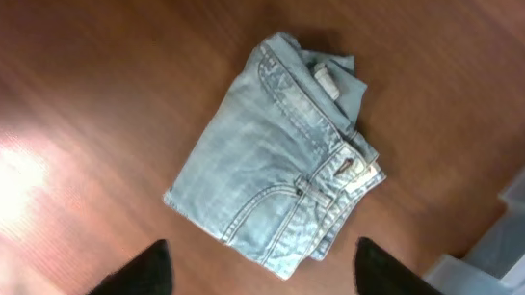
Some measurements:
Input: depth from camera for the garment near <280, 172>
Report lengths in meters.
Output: That's 0.371 meters.
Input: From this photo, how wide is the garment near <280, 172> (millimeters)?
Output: Best guess: 206 millimeters.
